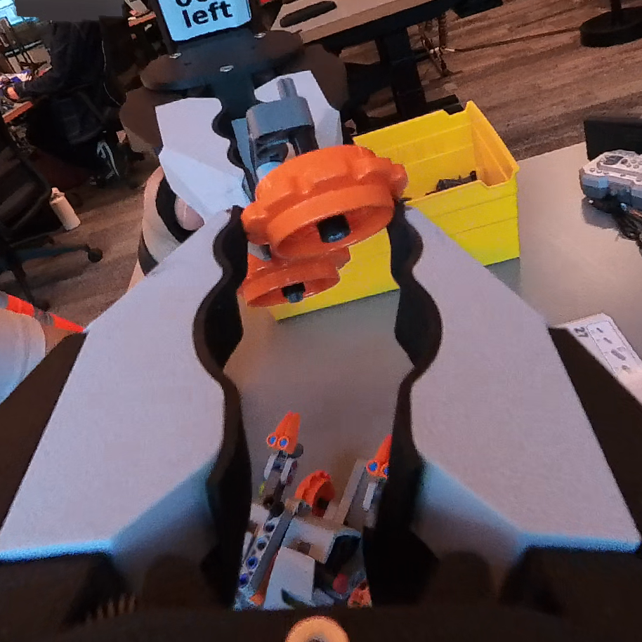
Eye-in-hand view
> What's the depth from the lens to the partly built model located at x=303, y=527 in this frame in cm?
27.3 cm.
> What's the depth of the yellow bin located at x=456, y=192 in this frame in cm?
50.8 cm.
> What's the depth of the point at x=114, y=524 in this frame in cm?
6.8 cm.
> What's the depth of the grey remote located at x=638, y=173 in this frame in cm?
54.6 cm.
